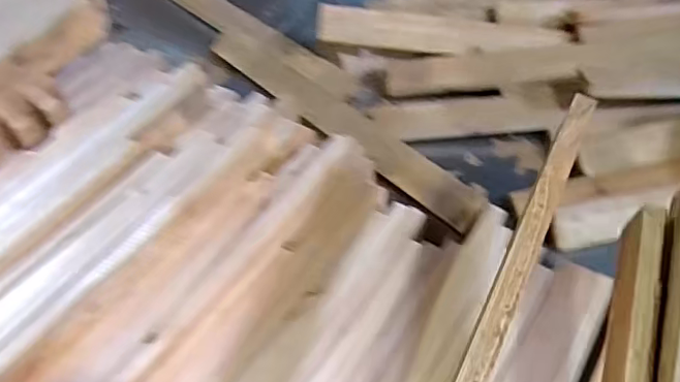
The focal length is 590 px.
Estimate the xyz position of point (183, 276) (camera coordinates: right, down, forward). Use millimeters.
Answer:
(-152, 83, 571)

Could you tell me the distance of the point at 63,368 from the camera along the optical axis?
501 mm

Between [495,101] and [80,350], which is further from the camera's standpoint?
[495,101]

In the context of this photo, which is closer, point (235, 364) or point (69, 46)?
point (235, 364)

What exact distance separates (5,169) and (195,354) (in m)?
0.276

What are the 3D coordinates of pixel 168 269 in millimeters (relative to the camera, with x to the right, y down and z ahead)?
(-163, 76, 563)

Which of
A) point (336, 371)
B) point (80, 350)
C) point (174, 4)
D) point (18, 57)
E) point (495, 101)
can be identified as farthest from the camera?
point (174, 4)

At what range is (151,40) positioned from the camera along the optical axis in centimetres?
95.5

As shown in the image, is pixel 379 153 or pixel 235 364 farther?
pixel 379 153

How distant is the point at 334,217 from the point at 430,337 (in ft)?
0.551

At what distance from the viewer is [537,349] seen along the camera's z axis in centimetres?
56.9

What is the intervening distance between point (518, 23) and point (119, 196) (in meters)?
0.636

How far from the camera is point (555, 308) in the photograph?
598 mm

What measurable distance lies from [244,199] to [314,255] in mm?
97

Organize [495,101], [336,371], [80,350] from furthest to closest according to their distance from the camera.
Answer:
1. [495,101]
2. [336,371]
3. [80,350]

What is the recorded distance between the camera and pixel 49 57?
679 mm

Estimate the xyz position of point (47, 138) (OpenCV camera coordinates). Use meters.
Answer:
(-0.315, -0.056, 0.634)

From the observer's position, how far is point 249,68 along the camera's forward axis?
2.873 feet

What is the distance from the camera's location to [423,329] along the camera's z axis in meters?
0.586

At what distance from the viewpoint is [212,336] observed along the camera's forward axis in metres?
0.576

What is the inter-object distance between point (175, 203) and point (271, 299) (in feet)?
0.457

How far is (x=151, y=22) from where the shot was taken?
3.310 ft

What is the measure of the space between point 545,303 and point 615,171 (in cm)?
23.3
